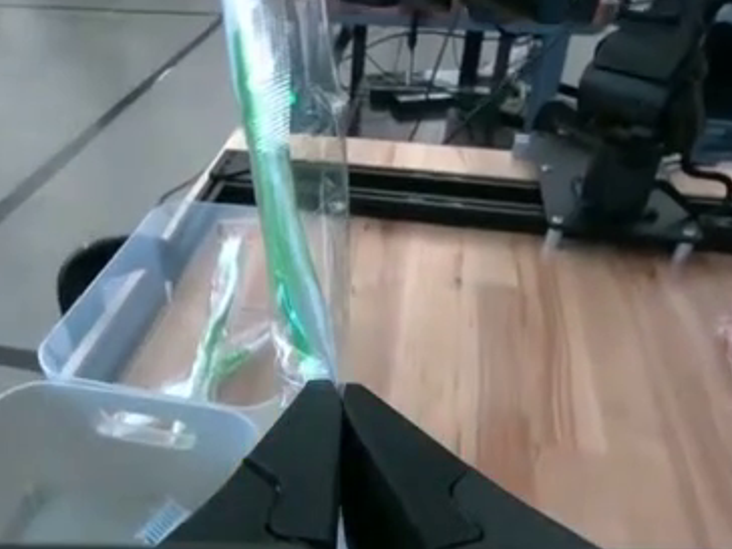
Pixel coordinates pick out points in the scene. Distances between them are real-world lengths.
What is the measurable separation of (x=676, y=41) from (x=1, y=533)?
22.10 inches

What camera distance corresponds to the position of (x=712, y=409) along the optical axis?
0.45 metres

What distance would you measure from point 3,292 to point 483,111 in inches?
75.97

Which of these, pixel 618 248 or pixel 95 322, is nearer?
pixel 95 322

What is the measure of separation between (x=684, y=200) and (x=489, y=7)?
1.309ft

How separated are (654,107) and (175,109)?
10.232 feet

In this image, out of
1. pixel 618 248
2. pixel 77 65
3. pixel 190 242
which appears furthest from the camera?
pixel 77 65

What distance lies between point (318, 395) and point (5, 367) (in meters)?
1.85

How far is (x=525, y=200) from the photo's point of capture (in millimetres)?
665

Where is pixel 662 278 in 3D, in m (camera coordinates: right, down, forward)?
(0.242, 0.004, 0.575)

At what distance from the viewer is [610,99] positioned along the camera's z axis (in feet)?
1.83

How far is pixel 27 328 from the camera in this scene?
1805mm

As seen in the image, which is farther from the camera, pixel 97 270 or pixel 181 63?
pixel 181 63

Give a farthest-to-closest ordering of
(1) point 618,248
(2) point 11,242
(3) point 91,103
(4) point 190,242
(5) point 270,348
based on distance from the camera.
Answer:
(3) point 91,103
(2) point 11,242
(1) point 618,248
(4) point 190,242
(5) point 270,348

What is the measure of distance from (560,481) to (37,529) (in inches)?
11.63

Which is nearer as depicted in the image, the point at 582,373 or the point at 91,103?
the point at 582,373

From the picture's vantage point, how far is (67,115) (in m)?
3.20

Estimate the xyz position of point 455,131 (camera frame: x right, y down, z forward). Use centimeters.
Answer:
(33.5, -55.2, 263.2)

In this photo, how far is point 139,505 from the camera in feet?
1.10

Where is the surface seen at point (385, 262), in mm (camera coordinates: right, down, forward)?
(14, -10, 573)

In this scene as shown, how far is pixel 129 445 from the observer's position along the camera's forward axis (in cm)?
32.2

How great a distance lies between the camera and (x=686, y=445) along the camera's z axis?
1.381ft

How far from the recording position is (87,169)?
8.911 feet
